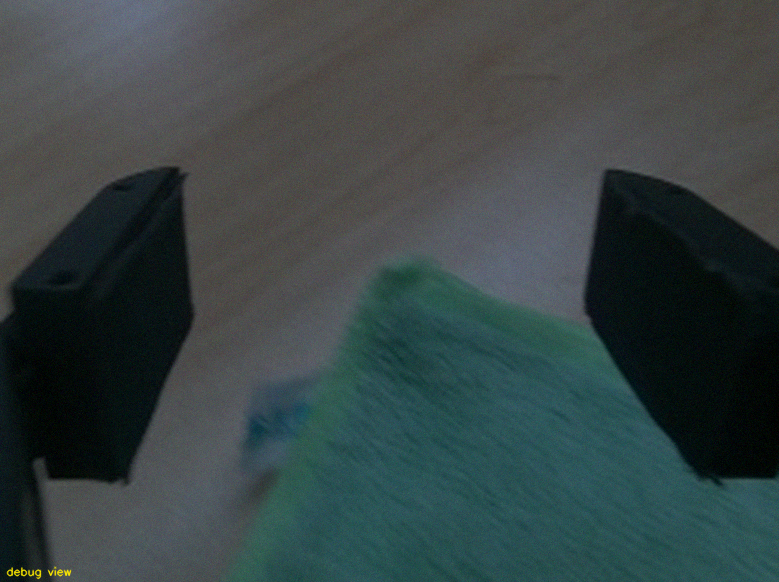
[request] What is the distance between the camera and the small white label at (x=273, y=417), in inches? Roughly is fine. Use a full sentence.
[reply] The scene depth at the small white label at (x=273, y=417) is 6 inches.
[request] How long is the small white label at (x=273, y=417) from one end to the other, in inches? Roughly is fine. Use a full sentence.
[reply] In real life, the small white label at (x=273, y=417) is about 1 inch long.
